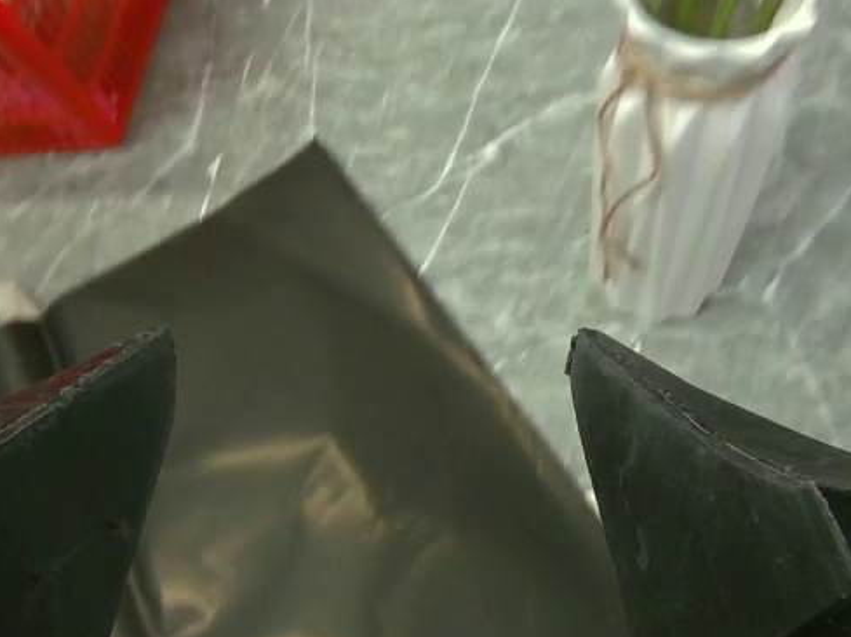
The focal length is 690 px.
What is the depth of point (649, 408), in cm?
10.2
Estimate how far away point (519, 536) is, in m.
0.396
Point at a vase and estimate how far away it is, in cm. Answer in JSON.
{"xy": [693, 108], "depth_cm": 26.7}
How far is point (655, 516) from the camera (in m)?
0.101
